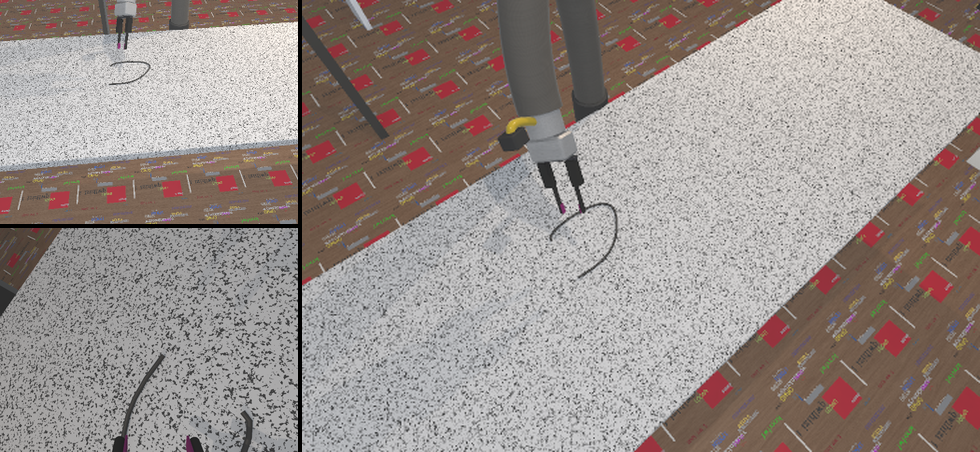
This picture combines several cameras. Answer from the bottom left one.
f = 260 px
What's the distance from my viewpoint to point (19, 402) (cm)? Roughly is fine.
~36 cm
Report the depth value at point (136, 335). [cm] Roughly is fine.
~32 cm
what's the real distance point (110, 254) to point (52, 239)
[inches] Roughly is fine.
~73 in
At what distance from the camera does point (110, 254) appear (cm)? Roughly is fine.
~38 cm
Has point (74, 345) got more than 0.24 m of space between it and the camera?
yes
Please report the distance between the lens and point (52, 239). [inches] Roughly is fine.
~78 in
